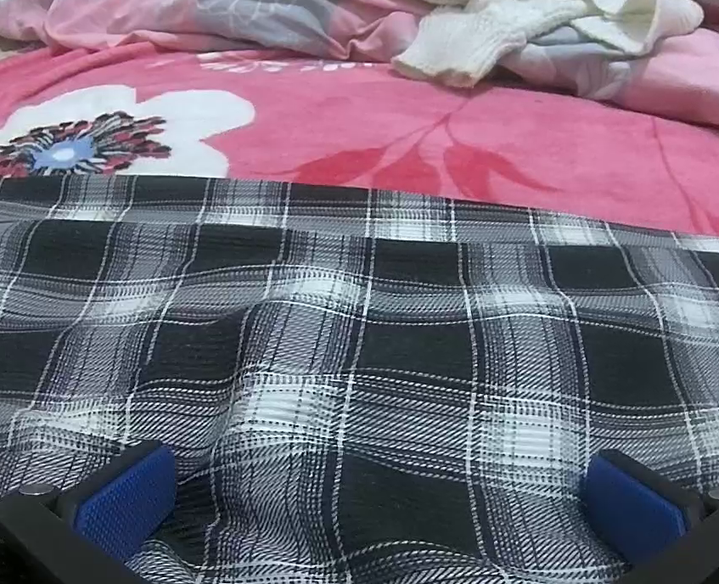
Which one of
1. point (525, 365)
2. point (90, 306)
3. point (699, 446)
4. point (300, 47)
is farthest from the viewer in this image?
point (300, 47)

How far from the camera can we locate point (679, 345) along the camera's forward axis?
6.92 inches

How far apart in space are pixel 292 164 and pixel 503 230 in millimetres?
135

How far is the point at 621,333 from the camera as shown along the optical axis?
17.9 cm

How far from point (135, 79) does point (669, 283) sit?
0.419 m

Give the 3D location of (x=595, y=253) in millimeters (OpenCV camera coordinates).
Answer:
(86, -14, 220)

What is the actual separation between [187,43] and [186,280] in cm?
43.6

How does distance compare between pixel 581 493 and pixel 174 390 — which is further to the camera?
pixel 174 390

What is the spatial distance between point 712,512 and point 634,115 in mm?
376

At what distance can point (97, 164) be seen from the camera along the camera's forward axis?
12.87 inches

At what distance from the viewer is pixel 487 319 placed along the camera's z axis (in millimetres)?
181

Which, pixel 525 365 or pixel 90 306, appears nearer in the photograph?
pixel 525 365

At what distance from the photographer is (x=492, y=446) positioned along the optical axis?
14.1cm

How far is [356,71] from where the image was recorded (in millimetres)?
481

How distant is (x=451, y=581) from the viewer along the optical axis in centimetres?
11.1

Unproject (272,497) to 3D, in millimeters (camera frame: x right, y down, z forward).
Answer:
(-18, 42, 125)

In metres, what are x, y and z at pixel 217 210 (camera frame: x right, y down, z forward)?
(-0.055, -0.031, 0.241)

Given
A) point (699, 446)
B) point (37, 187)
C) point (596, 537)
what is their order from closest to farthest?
point (596, 537)
point (699, 446)
point (37, 187)

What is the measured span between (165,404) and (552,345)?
0.105 meters

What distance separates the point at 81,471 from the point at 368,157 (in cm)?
24.4

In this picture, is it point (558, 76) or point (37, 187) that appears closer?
point (37, 187)

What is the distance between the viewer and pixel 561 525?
0.123 metres

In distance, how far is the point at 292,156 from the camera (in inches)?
13.27
